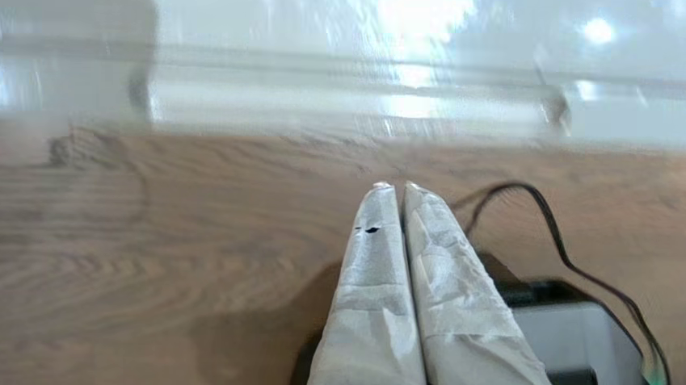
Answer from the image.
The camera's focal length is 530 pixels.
Operator: When you look at this picture and think about how far things are from the camera, which would you say is nearer, point x=633, y=171 or point x=115, y=213?
1) point x=115, y=213 2) point x=633, y=171
Robot: 1
Operator: When you look at this picture and think about how far things are from the camera, which would you say is nearer, point x=580, y=252 or point x=88, y=233?
1) point x=580, y=252 2) point x=88, y=233
Robot: 2
Operator: When you look at this picture and think about how far things are from the camera, which would you say is nearer, point x=675, y=261 or point x=113, y=341?
1) point x=675, y=261 2) point x=113, y=341
Robot: 2
Operator: What is the depth value of point x=633, y=299?
1) 68.6 inches 2) 36.5 inches
Robot: 2
Operator: For the log: distance between point x=88, y=233 and point x=633, y=171?
1) 33.0 inches 2) 67.7 inches
Robot: 1
